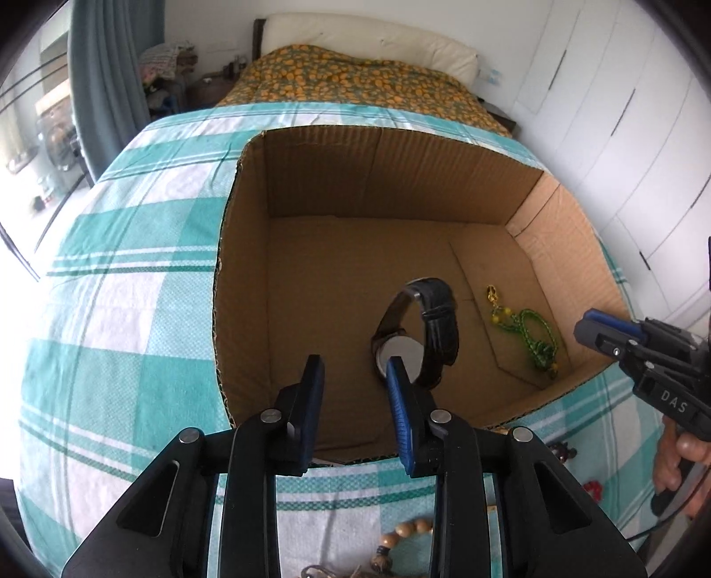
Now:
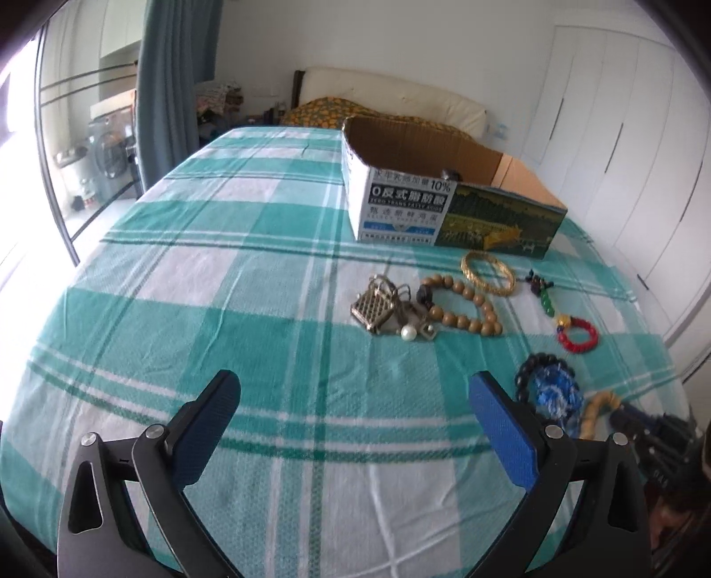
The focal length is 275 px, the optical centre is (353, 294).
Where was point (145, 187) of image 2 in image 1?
[94, 179]
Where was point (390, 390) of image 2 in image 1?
out of view
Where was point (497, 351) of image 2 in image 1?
out of view
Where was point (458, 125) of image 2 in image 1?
[446, 69]
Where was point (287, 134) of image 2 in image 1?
[209, 128]
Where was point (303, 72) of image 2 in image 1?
[264, 20]
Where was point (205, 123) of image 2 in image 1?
[155, 92]
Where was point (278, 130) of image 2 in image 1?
[202, 117]
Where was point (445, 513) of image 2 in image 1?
out of view
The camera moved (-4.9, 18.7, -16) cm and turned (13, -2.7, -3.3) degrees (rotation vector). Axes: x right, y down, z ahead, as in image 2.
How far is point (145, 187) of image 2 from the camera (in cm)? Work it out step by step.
Match in image 1: (94, 179)
Lens distortion: too large to triangulate
Estimated depth ≈ 127.9 cm
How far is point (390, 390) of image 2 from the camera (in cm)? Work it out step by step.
Match in image 1: out of view, so can't triangulate
Estimated depth ≈ 16.7 cm
